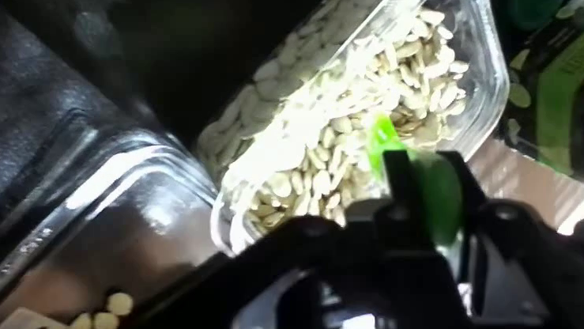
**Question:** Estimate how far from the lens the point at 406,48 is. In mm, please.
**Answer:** roughly 301 mm

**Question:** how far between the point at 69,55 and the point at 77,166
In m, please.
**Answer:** roughly 0.055 m

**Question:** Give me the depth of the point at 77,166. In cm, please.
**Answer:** roughly 27.4 cm

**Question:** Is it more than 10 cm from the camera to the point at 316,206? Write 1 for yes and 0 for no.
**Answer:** 1

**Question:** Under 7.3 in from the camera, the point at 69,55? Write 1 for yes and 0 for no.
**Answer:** 0

